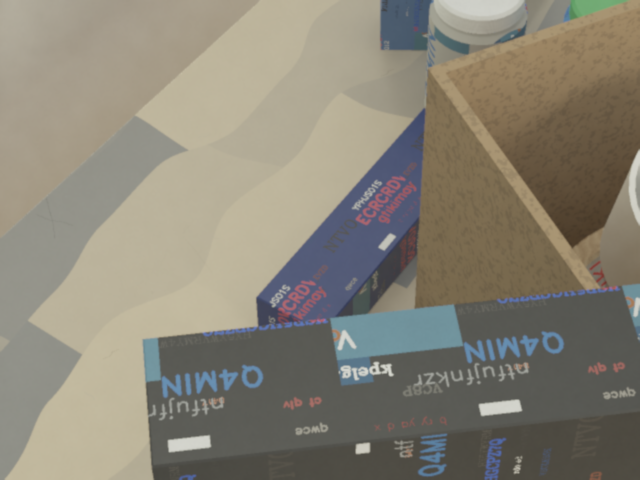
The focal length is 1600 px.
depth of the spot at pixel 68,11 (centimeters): 111.5
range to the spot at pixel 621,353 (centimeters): 58.1
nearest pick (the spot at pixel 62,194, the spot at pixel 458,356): spot at pixel 458,356
